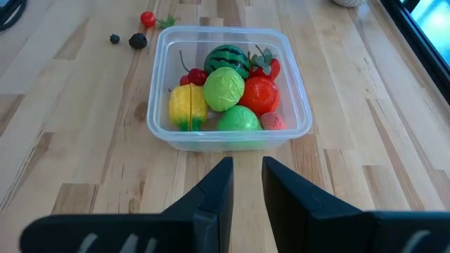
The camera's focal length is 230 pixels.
To drag a selection box from the center of the red tomato near (148, 16) to the center of the green fruit near (223, 83) in top-origin pixel coordinates, would the y displacement be negative or positive?
positive
If this photo were printed on thin paper and viewed through the back against a light, would the striped melon appear to the left or right of the red tomato near (148, 16)?
left
After a quarter turn clockwise of the image, which of the striped melon or the yellow pepper near (188, 106) lies closer to the right edge?
the striped melon
The gripper is over the red tomato near (148, 16) and must go to the striped melon. Which way across the image should it move, right or left?
right
If you set aside whichever of the green fruit near (223, 83) and the red tomato near (148, 16) is farther from the camera, is the green fruit near (223, 83) what remains?
yes
In a top-to-bottom list of what's in the photo, would the yellow pepper near (188, 106) be placed ahead of the red tomato near (148, 16)?
no
